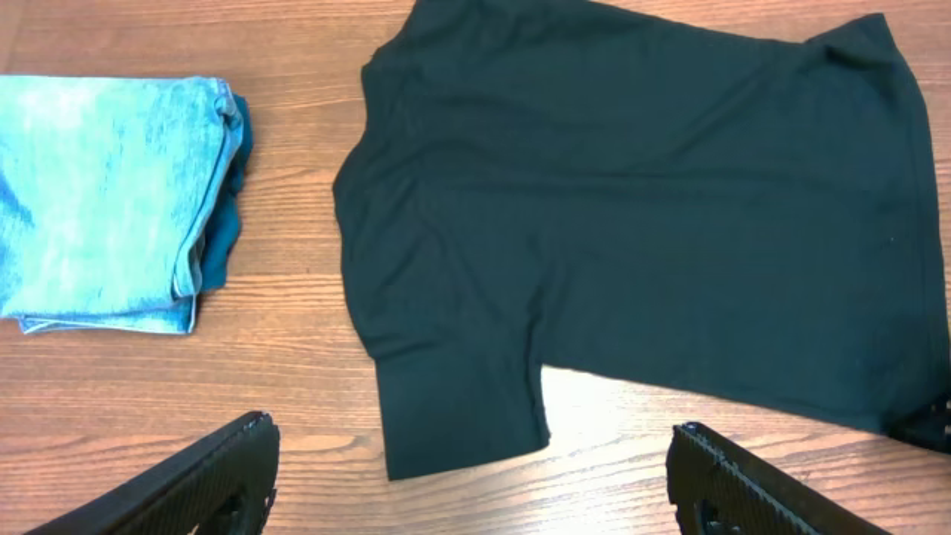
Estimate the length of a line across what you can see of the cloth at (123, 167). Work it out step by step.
Physical size ≈ 23.9 cm
Endpoints: (122, 328), (125, 79)
Size in the image = √((125 - 122)² + (328 - 79)²) = 249 px
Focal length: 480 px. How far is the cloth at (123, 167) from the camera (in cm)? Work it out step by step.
Distance = focal length · physical size / size in the image = 480 · 23.9 / 249 = 46.1 cm
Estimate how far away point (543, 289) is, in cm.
49.5
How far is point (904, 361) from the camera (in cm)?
46.5
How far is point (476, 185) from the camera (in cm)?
52.8
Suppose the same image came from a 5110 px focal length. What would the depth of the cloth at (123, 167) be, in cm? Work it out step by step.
Distance = focal length · physical size / size in the image = 5110 · 23.9 / 249 = 490.5 cm
